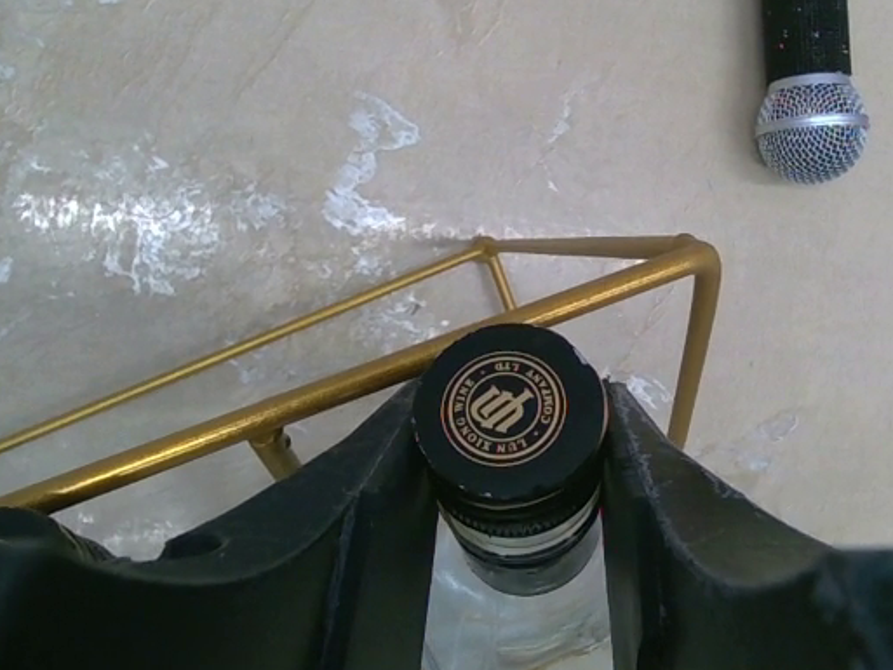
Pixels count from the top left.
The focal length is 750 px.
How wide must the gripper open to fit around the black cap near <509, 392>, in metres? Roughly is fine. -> 0.03 metres.
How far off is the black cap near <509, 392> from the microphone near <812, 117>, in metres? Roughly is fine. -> 0.26 metres.
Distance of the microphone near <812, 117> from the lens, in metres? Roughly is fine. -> 0.33 metres.
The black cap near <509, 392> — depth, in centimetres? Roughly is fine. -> 11 centimetres.
